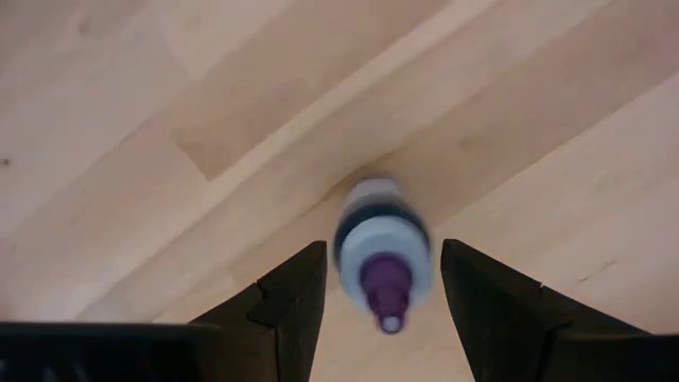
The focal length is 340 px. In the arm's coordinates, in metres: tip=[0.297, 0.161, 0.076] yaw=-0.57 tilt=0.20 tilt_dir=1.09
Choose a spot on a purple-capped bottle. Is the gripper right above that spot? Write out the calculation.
Purple-capped bottle: pixel (383, 258)
Going straight down, the gripper lands at: (374, 254)
Gap right in the image ≈ 0.002 m
Gap up in the image ≈ 0.004 m
Image right, in the arm's axes = (cos(yaw), sin(yaw)) = (cos(-0.57), sin(-0.57)) = (0.842, -0.540)
Image up, in the arm's axes = (-sin(yaw), cos(yaw)) = (0.540, 0.842)
Move = gap right × image right + gap up × image up = 0.002 × (0.842, -0.540) + 0.004 × (0.540, 0.842) = (0.004, 0.002) m
New position = tip + move = (0.297, 0.161) + (0.004, 0.002) = (0.301, 0.163) m
Length of the move = √(0.004² + 0.002²) = 0.004 m
Lined up (within 0.02 m)? 0.004 < 0.02, so yes
